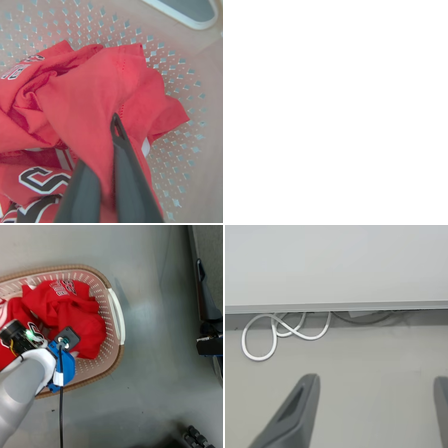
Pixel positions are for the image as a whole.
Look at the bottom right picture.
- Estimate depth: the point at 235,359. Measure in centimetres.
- I'd say 64 centimetres.
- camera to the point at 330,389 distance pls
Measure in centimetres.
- Roughly 55 centimetres.
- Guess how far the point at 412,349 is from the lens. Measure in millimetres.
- Estimated at 596 millimetres.
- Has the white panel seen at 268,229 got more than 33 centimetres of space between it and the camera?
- yep
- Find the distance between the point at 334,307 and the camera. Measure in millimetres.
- That's 623 millimetres.
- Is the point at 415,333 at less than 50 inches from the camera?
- yep
